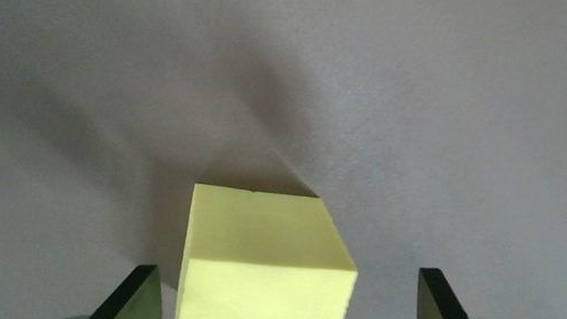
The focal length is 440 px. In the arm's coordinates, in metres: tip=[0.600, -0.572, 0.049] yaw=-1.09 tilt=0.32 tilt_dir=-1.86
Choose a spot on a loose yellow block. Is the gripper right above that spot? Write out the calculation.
Loose yellow block: at (263, 302)
Going straight down, the gripper lands at: (289, 292)
Gap right in the image ≈ -0.010 m
Gap up in the image ≈ 0.002 m
Image right, in the arm's axes = (cos(yaw), sin(yaw)) = (cos(-1.09), sin(-1.09)) = (0.462, -0.887)
Image up, in the arm's axes = (-sin(yaw), cos(yaw)) = (0.887, 0.462)
Move = gap right × image right + gap up × image up = -0.010 × (0.462, -0.887) + 0.002 × (0.887, 0.462) = (-0.003, 0.010) m
New position = tip + move = (0.600, -0.572) + (-0.003, 0.010) = (0.597, -0.562) m
Length of the move = √((-0.003)² + 0.010²) = 0.010 m
Lined up (within 0.02 m)? 0.010 < 0.02, so yes
